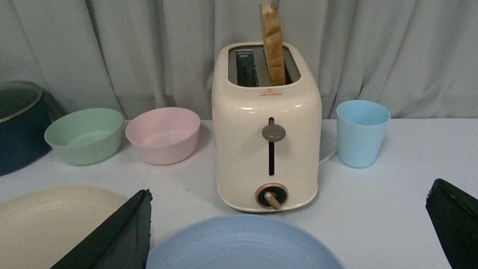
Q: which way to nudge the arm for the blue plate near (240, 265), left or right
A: left
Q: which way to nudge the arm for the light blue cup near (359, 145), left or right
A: right
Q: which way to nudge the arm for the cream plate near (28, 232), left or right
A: left
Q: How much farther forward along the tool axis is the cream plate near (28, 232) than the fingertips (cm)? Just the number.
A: 20.4
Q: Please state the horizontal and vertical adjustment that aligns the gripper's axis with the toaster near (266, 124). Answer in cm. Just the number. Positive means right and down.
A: [1.0, 11.7]
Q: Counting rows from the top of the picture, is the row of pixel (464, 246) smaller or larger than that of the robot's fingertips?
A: larger
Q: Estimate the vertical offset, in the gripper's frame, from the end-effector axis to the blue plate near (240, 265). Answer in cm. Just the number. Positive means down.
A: 25.1
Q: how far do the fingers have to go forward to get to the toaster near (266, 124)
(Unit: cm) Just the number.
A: 22.9
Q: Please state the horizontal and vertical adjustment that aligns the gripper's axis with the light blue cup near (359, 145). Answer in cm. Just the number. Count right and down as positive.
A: [14.8, 20.9]
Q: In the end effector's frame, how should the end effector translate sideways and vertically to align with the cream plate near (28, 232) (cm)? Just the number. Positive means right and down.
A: [-27.5, 25.6]
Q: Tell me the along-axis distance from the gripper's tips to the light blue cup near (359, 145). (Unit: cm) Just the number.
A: 32.0
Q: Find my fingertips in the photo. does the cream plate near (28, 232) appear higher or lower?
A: lower
